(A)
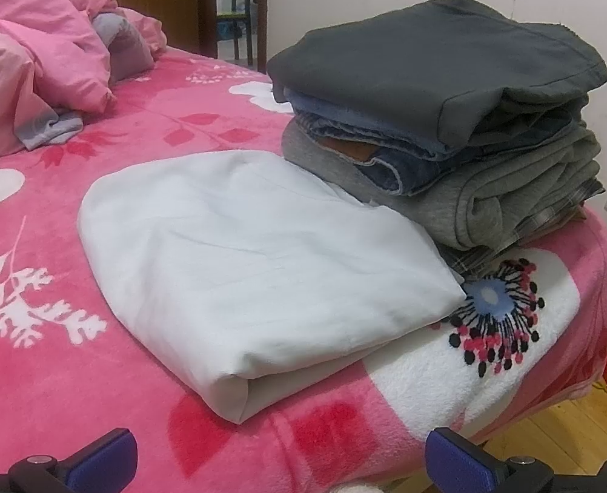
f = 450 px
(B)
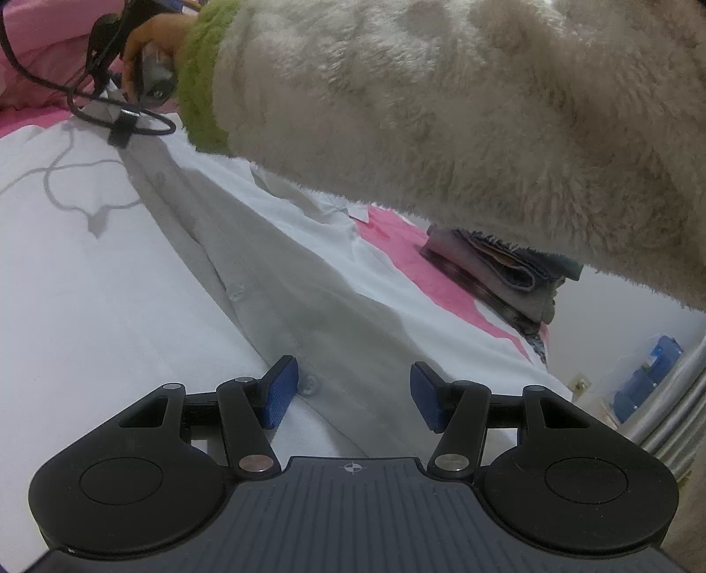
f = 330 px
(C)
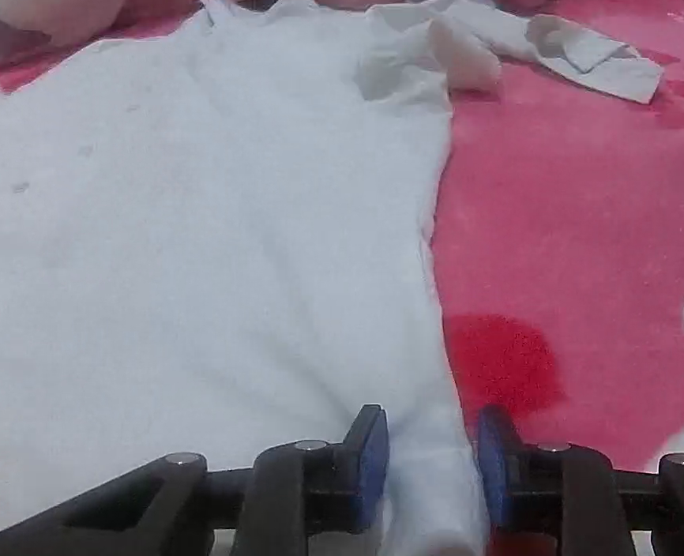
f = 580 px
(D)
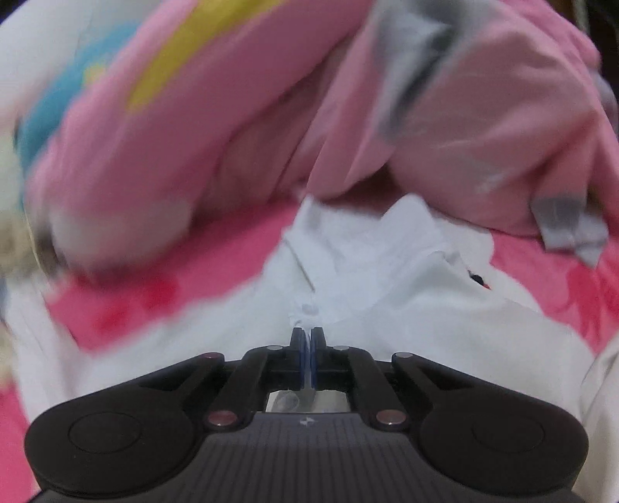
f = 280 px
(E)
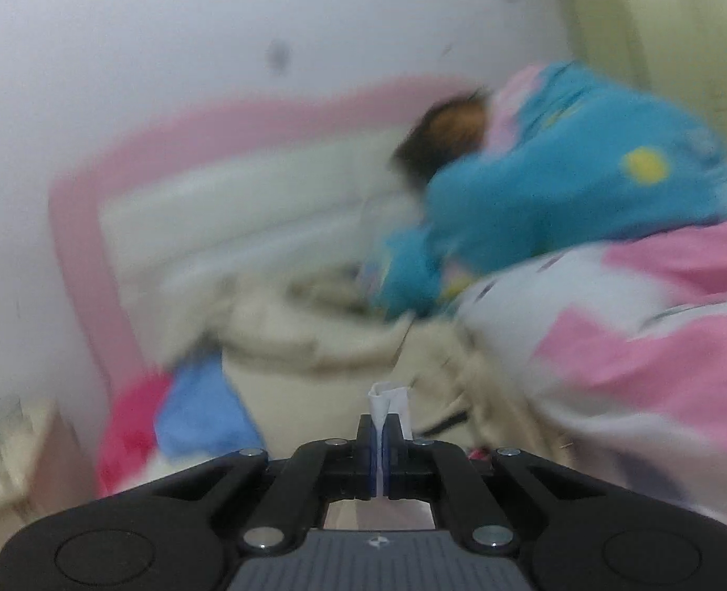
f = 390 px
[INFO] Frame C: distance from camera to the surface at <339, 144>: 11.7 inches
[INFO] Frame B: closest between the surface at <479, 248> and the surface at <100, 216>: the surface at <100, 216>
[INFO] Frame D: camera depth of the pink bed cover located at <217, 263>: 10.3 inches
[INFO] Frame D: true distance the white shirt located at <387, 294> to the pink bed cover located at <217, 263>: 6.5 inches
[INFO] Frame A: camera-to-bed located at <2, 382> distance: 9.0 inches
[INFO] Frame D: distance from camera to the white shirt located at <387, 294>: 6.4 inches
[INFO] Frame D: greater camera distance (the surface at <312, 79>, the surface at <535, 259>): the surface at <312, 79>
